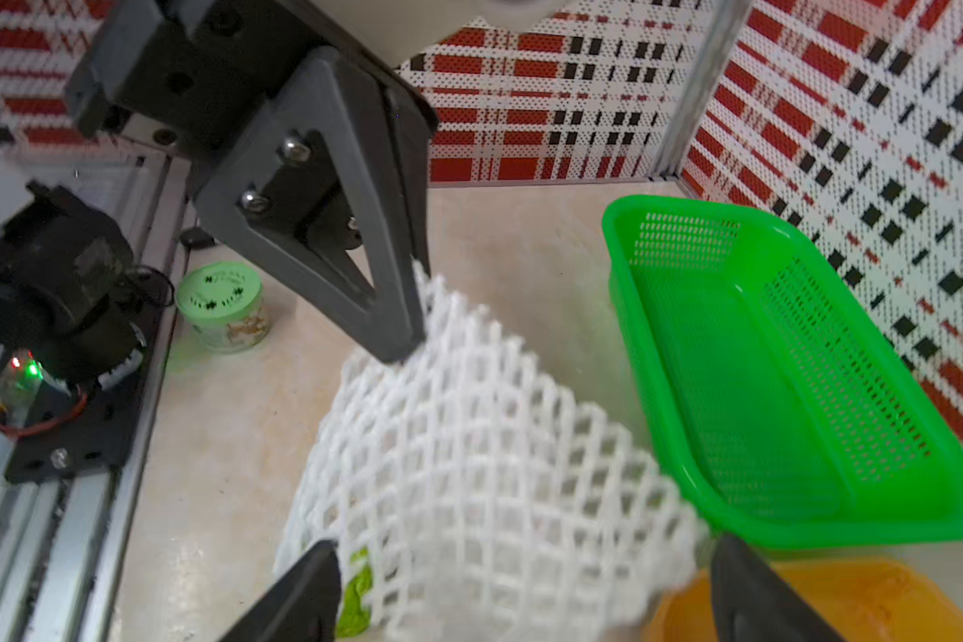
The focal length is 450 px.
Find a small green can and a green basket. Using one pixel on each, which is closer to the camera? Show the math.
Small green can: pixel (218, 295), depth ≈ 41.0 cm
Green basket: pixel (809, 449), depth ≈ 46.7 cm
Compare the depths: 41.0 < 46.7
Closer to the camera: small green can
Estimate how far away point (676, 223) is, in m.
0.567
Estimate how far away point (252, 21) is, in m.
0.111
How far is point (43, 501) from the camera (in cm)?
32.8
